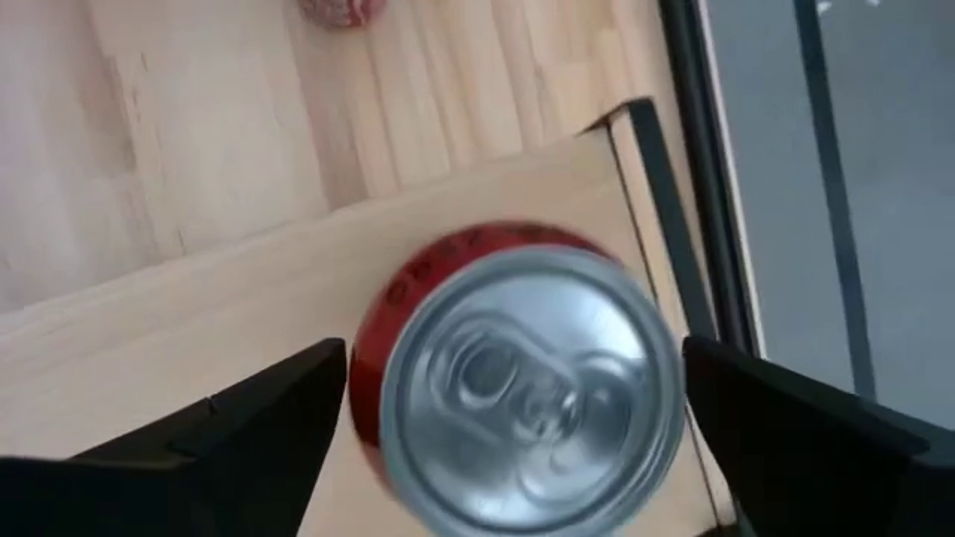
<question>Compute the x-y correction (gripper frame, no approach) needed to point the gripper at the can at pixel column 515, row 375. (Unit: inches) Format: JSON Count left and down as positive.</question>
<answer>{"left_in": 0.1, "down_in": 0.1}</answer>
